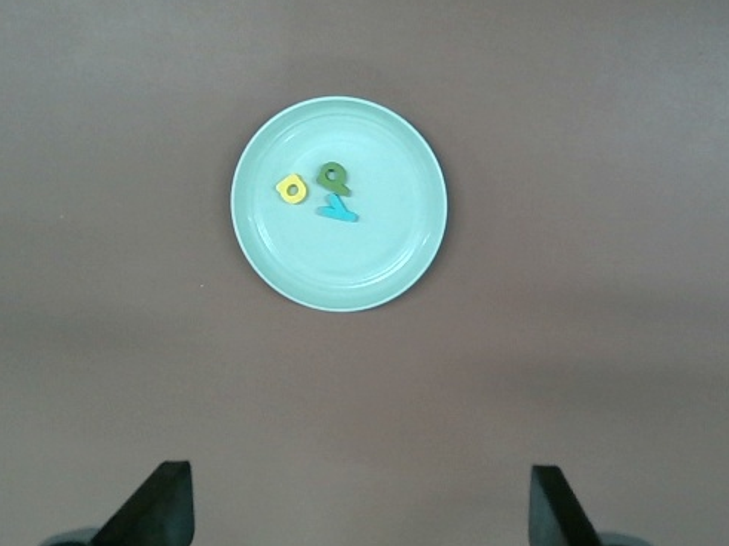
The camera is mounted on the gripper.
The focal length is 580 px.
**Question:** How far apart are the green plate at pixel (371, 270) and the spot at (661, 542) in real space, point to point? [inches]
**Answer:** 17.9 inches

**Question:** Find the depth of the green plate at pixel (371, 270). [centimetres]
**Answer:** 56.4 centimetres

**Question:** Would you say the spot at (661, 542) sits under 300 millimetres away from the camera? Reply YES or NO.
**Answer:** NO

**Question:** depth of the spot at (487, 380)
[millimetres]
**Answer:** 591 millimetres

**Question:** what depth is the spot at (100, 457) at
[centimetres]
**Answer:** 63.7 centimetres

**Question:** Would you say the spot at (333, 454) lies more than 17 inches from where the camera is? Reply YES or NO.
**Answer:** YES

